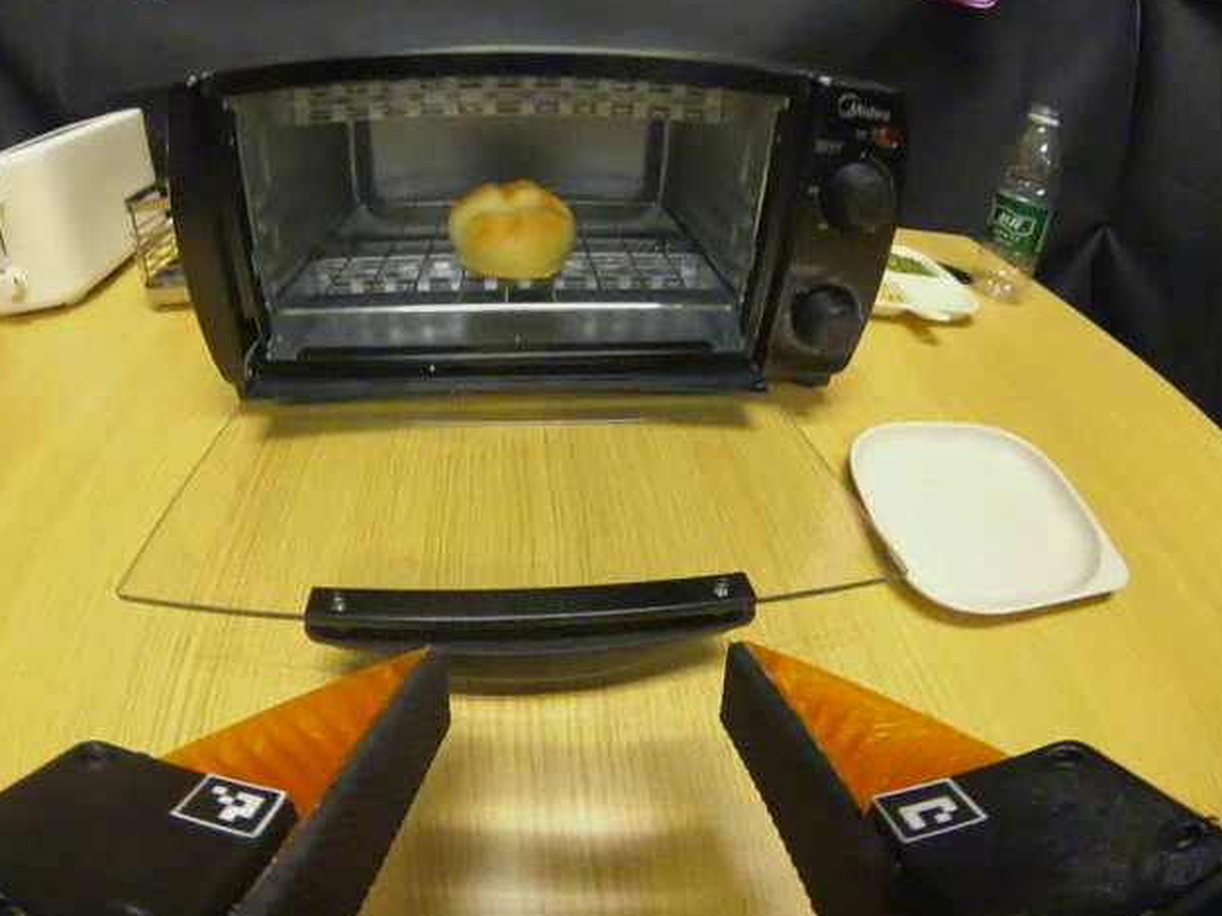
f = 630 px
Operator: I need the width of the round bun. Roughly is fine.
Robot: I'd say 63 millimeters.
Operator: How much distance separates the camera from the round bun? Roughly is fine.
Robot: Estimated at 298 millimeters.
Operator: How far off is the white toaster from whoever took this picture? Roughly is fine.
Robot: The depth is 355 millimeters.
